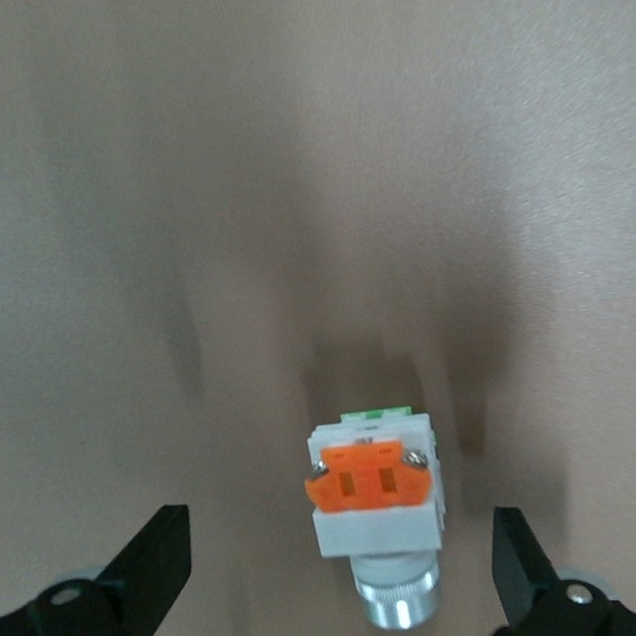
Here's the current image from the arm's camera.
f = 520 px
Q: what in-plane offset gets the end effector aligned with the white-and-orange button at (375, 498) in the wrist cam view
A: 1.0 cm to the right, then 2.0 cm up.
